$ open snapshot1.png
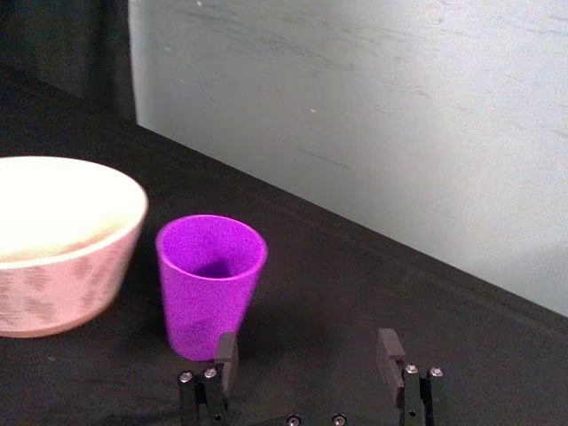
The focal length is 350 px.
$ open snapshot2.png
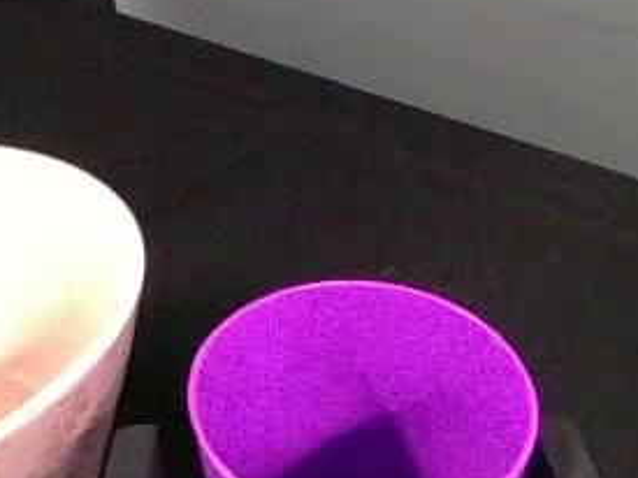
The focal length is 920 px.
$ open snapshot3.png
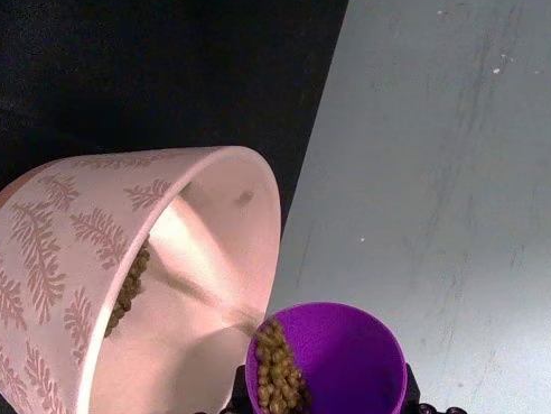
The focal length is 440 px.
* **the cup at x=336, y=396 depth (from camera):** 16.8 cm.
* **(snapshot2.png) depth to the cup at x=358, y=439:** 17.7 cm.
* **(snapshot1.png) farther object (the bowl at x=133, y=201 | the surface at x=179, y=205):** The surface at x=179, y=205.
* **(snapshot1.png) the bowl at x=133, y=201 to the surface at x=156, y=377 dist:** 12.5 cm.
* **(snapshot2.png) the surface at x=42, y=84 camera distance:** 46.8 cm.
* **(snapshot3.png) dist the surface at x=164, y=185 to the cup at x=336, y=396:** 10.5 cm.
